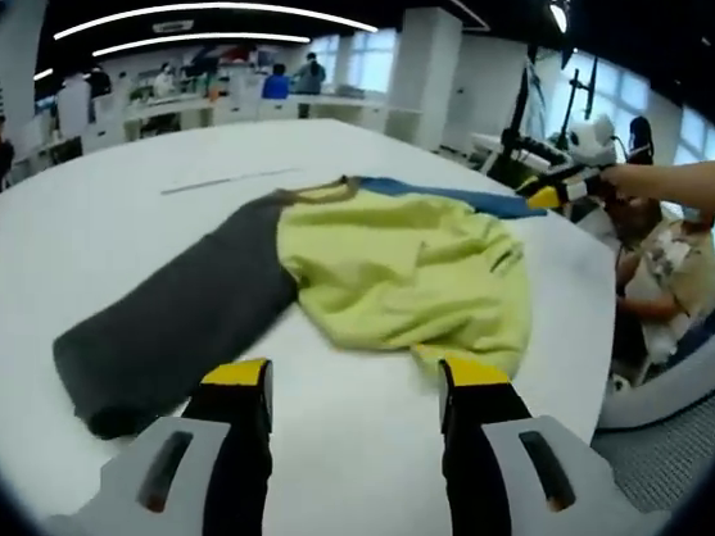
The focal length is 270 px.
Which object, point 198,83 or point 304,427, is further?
point 198,83

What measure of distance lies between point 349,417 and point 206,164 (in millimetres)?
521

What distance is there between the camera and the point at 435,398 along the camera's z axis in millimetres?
162

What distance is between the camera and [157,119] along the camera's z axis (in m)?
2.924

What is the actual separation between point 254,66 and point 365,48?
221.9 cm

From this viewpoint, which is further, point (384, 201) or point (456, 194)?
point (456, 194)

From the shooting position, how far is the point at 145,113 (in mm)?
1446

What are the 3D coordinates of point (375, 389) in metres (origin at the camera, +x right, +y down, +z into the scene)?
(0.012, 0.080, 0.166)

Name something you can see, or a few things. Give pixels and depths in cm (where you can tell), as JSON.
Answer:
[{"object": "thin pale strip", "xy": [227, 180], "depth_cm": 40.4}, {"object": "blue sleeve", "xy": [488, 203], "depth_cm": 45.4}, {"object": "white table", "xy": [99, 221]}, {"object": "dark grey sleeve", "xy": [175, 325], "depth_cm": 16.9}, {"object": "person", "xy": [664, 280]}]

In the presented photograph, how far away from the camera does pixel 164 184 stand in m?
0.369

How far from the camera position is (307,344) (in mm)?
187

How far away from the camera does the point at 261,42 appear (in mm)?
3775

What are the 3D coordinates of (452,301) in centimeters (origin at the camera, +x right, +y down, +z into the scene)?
(7.5, 2.8, 20.6)

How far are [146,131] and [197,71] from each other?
1.719m

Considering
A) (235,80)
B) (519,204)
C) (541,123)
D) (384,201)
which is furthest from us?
(235,80)

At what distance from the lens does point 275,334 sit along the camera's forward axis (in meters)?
0.190

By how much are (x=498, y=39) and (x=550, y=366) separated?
5052 mm

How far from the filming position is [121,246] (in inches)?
8.95
